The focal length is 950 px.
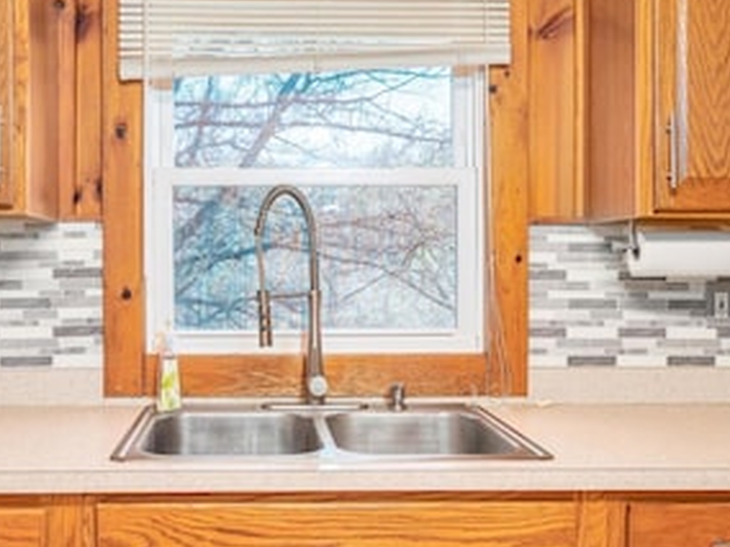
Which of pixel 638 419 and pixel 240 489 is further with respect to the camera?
pixel 638 419

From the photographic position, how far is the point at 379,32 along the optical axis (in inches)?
86.7

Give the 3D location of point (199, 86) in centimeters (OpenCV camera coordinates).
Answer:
(-40, -45, 223)

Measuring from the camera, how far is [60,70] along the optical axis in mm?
2132

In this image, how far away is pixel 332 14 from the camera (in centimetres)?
219

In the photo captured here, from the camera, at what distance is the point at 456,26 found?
2.23m

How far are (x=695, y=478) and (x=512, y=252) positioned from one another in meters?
0.76

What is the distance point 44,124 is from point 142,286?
0.43 meters

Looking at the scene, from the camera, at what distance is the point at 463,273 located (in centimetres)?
229

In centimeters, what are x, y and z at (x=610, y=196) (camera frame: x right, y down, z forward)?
(53, -17, 211)

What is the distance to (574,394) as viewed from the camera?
229 cm

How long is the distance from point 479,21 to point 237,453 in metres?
1.14

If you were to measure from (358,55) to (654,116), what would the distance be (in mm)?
672

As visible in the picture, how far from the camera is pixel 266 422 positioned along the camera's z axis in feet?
6.89

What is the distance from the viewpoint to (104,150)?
84.6 inches

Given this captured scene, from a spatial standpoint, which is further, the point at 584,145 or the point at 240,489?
the point at 584,145

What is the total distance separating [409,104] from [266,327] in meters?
0.67

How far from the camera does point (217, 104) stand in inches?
87.9

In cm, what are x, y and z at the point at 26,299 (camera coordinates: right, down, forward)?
(-78, 6, 214)

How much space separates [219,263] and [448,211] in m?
0.56

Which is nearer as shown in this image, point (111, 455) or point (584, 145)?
point (111, 455)
